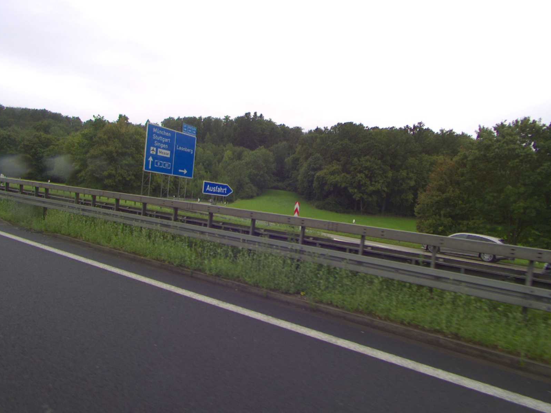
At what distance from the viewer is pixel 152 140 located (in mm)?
30058

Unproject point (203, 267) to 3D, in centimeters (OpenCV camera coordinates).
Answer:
(-165, 133, 760)

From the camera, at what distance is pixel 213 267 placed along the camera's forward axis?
7323 mm

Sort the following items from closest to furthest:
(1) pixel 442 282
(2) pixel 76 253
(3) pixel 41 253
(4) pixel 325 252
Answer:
(1) pixel 442 282
(4) pixel 325 252
(3) pixel 41 253
(2) pixel 76 253

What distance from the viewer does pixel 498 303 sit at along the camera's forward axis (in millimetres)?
5925

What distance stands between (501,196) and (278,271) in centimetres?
2556

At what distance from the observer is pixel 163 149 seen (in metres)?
31.1

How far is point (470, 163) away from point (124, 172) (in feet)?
134

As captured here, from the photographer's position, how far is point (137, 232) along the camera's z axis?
933 cm

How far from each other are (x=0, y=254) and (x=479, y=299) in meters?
9.13

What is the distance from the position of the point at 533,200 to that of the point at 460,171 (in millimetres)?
4914

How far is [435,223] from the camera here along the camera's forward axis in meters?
26.8

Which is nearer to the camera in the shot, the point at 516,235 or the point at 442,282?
the point at 442,282

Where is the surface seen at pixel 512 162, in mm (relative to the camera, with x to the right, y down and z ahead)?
(15337, -2745, 22739)

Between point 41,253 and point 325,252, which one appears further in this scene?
point 41,253

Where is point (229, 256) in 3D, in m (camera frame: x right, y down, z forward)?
(-1.10, 1.16, 8.07)

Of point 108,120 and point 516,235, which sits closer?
point 516,235

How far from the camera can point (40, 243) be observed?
879 centimetres

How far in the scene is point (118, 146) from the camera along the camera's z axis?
46251 millimetres

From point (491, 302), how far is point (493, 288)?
0.89 ft

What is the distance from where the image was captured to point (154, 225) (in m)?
9.23

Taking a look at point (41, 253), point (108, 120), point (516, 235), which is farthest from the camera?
point (108, 120)

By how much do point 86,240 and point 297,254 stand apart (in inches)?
261
